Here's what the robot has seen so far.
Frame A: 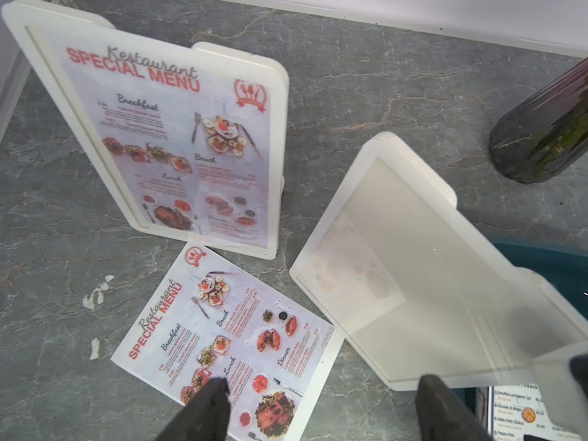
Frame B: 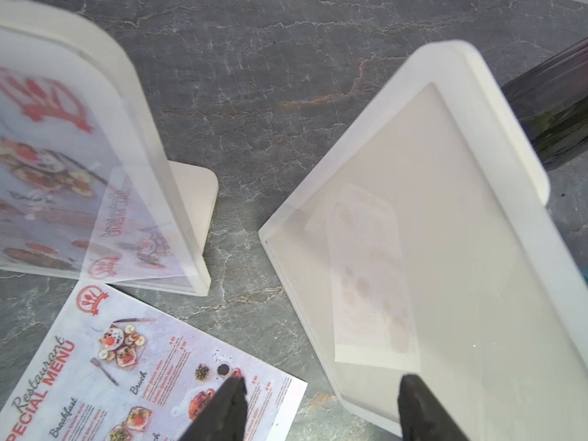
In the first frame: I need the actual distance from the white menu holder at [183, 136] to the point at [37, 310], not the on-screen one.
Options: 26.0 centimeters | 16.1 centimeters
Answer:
26.0 centimeters
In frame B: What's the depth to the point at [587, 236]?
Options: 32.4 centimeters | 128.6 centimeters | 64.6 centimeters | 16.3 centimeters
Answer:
32.4 centimeters
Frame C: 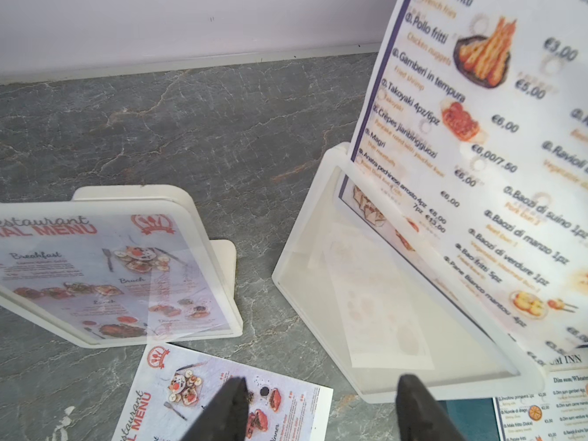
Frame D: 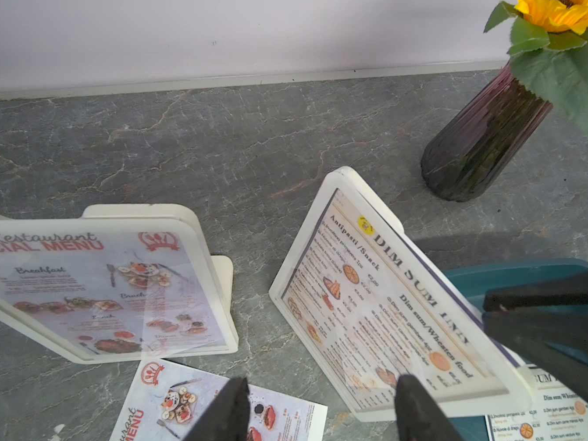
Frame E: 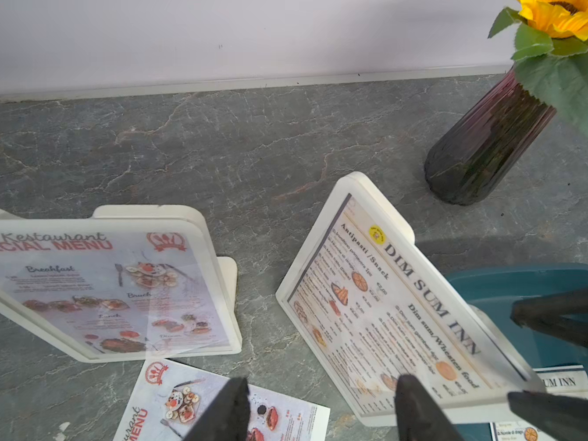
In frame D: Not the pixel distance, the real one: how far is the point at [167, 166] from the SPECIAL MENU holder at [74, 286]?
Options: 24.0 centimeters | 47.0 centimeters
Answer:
24.0 centimeters
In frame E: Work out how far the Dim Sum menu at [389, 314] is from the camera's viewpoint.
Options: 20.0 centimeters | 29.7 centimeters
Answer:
20.0 centimeters
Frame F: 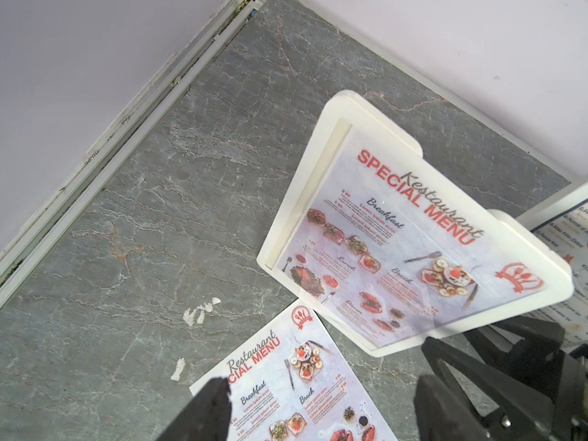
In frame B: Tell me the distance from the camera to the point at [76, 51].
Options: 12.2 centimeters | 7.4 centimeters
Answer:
7.4 centimeters
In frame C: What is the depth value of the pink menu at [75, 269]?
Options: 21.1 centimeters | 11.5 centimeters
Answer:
21.1 centimeters
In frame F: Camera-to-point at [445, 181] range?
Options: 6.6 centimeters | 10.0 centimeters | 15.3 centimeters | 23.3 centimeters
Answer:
15.3 centimeters
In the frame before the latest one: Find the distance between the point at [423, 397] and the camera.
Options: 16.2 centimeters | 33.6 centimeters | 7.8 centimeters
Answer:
7.8 centimeters
